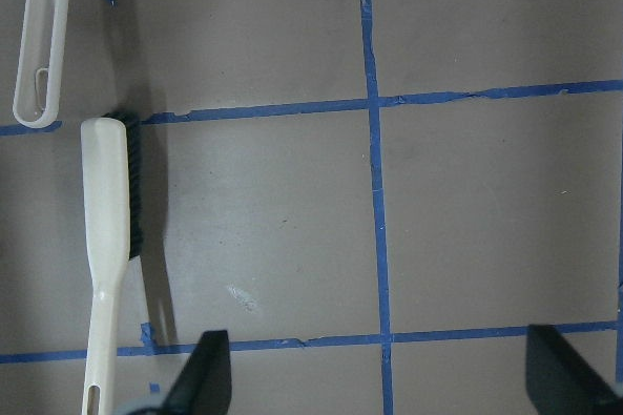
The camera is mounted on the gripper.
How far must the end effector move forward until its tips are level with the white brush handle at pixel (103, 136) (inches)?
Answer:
10.3
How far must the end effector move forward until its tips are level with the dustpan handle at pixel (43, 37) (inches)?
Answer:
9.7
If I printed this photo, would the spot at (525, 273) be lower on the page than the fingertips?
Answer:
no
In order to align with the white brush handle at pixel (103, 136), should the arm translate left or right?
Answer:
left
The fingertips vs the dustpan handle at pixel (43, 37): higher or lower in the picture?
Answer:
lower
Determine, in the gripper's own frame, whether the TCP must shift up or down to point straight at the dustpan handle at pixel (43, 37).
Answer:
up
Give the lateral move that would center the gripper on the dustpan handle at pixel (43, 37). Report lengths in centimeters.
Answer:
left 24.9
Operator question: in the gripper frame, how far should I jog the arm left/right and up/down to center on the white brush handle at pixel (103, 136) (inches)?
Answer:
left 8.4 / up 2.0
